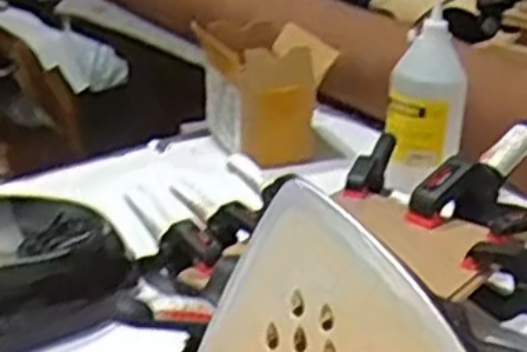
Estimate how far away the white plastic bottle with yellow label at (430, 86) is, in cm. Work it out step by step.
Edges: (437, 1), (415, 187)
Actual size ≈ 19.4 cm
Apparent size = √((437 - 415)² + (187 - 1)²) = 187 px
Focal length ≈ 860 px
Distance from the camera = focal length · actual size / apparent size = 860 · 19.4 / 187 = 89.2 cm
